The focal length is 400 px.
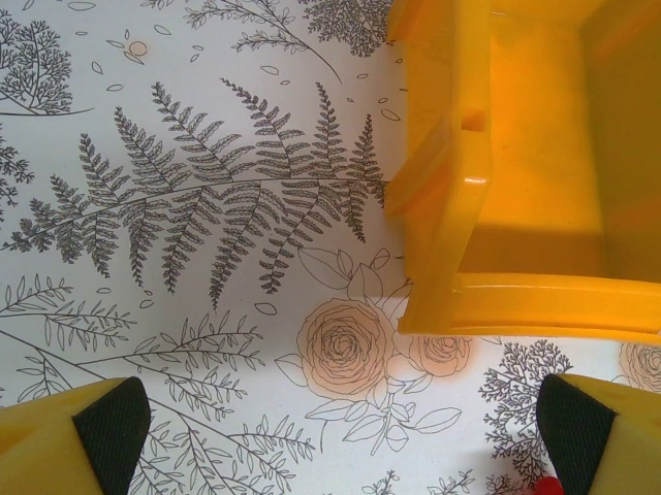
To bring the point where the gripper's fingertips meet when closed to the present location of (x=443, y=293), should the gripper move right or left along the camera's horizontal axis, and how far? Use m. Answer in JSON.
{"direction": "right", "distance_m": 0.034}

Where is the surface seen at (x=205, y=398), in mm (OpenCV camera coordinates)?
(-49, 58, 153)

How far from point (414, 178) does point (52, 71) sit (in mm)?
160

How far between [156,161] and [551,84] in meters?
0.198

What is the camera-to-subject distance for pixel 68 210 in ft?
0.525

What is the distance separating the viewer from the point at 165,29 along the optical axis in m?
0.183

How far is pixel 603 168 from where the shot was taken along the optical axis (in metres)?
0.198

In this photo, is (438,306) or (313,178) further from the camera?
(313,178)

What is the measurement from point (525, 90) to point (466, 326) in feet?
0.443

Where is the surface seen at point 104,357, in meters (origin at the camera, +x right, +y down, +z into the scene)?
(-0.087, 0.041, 0.151)

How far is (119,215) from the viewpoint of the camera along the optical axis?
16.3 cm

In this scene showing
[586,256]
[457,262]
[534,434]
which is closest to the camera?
[457,262]

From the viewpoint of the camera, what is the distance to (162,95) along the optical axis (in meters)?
0.176

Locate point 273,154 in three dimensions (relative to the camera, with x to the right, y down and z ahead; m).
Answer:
(-0.027, -0.042, 0.178)

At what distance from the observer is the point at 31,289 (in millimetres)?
152

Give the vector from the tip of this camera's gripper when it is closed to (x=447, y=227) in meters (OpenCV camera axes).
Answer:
(0.031, -0.040, 0.024)

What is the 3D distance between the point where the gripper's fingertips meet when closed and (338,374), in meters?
0.071

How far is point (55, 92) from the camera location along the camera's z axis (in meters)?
0.169

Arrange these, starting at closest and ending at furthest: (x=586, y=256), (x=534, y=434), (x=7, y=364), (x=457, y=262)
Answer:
(x=457, y=262)
(x=7, y=364)
(x=534, y=434)
(x=586, y=256)

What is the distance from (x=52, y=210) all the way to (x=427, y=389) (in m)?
0.168

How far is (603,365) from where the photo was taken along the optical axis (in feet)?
0.593

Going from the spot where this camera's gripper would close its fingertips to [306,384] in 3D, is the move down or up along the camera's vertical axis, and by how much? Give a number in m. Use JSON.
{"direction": "down", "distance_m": 0.020}

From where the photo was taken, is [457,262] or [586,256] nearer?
[457,262]

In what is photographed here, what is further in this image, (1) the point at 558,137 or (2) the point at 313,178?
(1) the point at 558,137

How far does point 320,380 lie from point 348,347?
0.057 feet

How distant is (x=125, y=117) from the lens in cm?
17.2

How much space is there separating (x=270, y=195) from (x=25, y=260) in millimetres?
98
